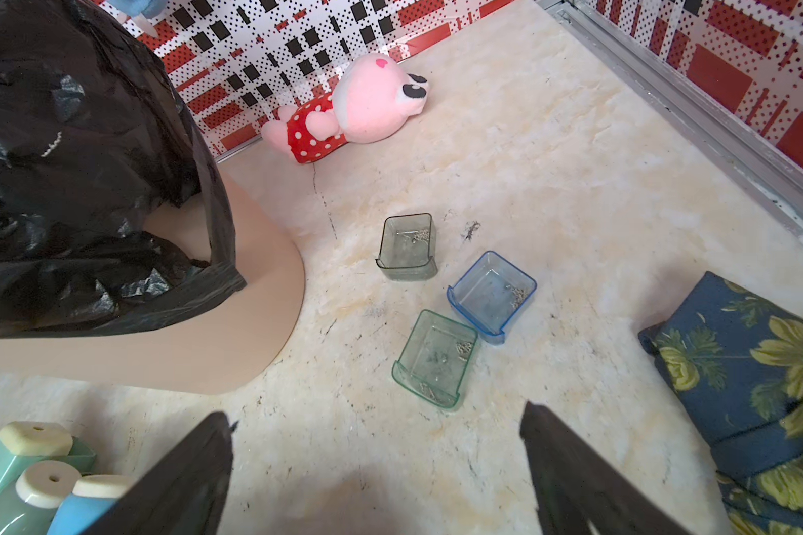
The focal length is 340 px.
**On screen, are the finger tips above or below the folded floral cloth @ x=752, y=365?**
below

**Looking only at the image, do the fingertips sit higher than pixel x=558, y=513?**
yes

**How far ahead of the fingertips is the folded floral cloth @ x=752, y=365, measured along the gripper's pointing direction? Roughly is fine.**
approx. 8 cm

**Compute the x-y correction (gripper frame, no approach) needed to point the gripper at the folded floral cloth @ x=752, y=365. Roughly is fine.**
21 cm to the right / 5 cm down

